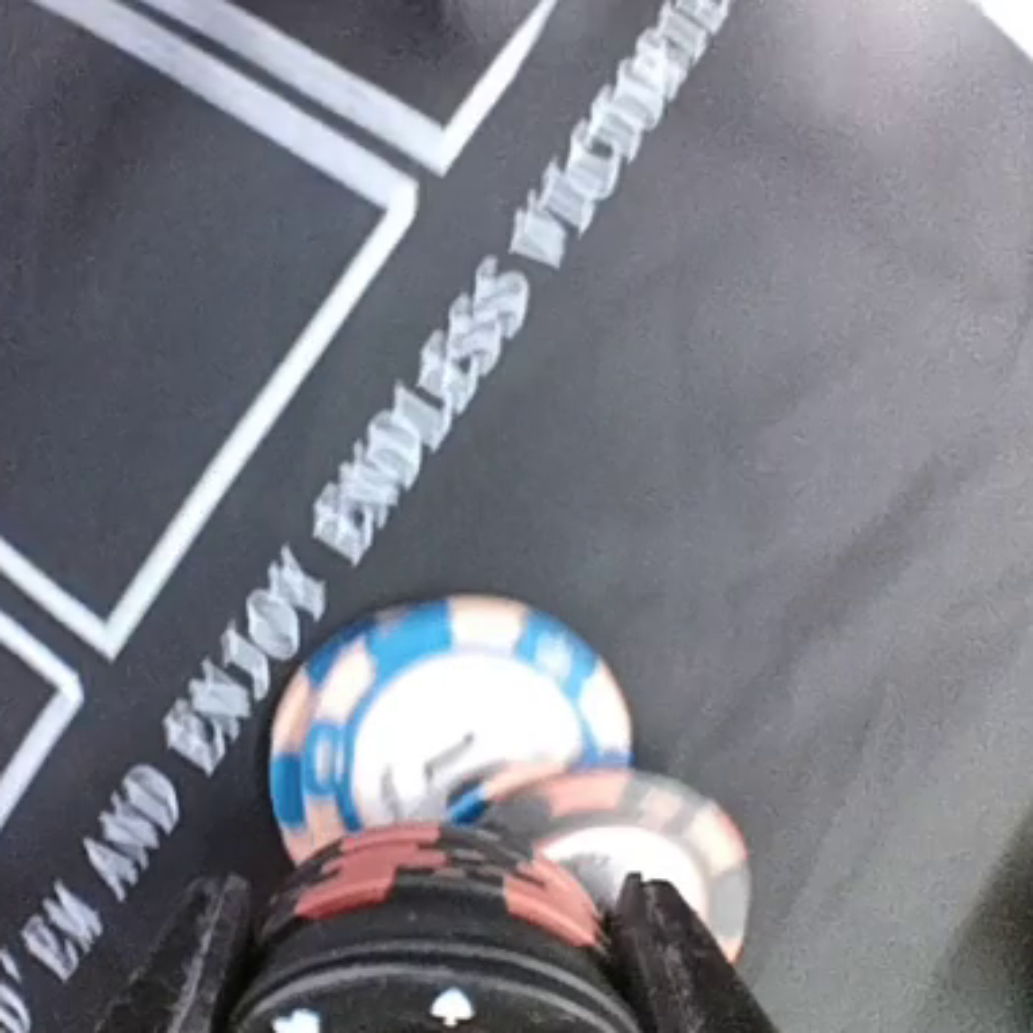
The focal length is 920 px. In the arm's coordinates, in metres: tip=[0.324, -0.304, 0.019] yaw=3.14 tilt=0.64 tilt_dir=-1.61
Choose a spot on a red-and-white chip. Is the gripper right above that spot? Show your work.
Red-and-white chip: at (671, 845)
Going straight down, the gripper lands at: (432, 894)
Offset right in the picture: about 0.027 m
Offset up in the picture: about 0.008 m
Picture right, in the arm's axes = (cos(yaw), sin(yaw)) = (cos(3.14), sin(3.14)) = (-1.000, 0.002)
Picture up, in the arm's axes = (-sin(yaw), cos(yaw)) = (-0.002, -1.000)
Move = offset right * picture right + offset up * picture up = 0.027 * (-1.000, 0.002) + 0.008 * (-0.002, -1.000) = (-0.027, -0.008) m
New position = tip + move = (0.324, -0.304) + (-0.027, -0.008) = (0.297, -0.312) m
Distance to move = sqrt((-0.027)^2 + (-0.008)^2) = 0.028 m
Lined up (within 0.02 m)? 0.028 >= 0.02, so no
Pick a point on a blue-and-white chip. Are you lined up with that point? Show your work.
Blue-and-white chip: at (447, 728)
Going straight down, the gripper lands at: (432, 894)
Offset right in the picture: about 0.002 m
Offset up in the picture: about 0.022 m
Picture right, in the arm's axes = (cos(yaw), sin(yaw)) = (cos(3.14), sin(3.14)) = (-1.000, 0.002)
Picture up, in the arm's axes = (-sin(yaw), cos(yaw)) = (-0.002, -1.000)
Move = offset right * picture right + offset up * picture up = 0.002 * (-1.000, 0.002) + 0.022 * (-0.002, -1.000) = (-0.002, -0.022) m
New position = tip + move = (0.324, -0.304) + (-0.002, -0.022) = (0.322, -0.326) m
Distance to move = sqrt((-0.002)^2 + (-0.022)^2) = 0.022 m
Lined up (within 0.02 m)? 0.022 >= 0.02, so no
